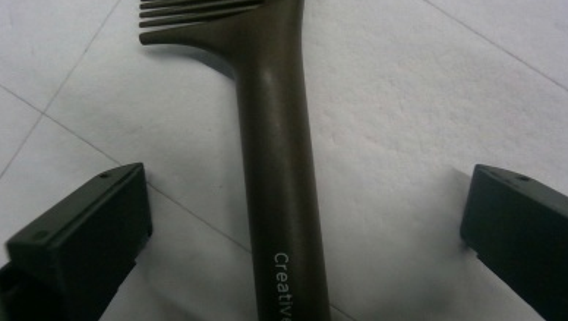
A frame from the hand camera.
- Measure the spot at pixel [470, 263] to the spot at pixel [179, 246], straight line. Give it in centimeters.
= 9
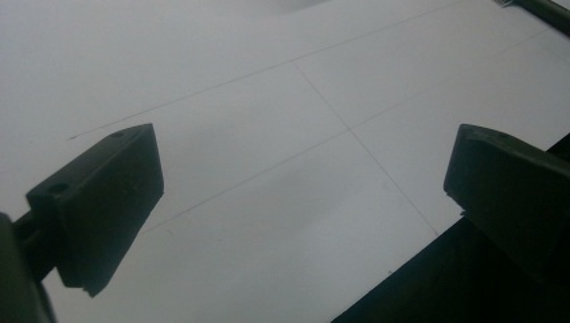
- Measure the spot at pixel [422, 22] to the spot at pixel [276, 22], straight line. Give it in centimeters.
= 18
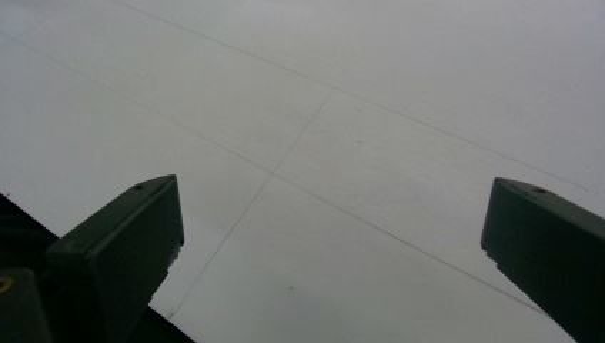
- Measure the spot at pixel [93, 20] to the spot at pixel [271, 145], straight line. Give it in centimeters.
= 25
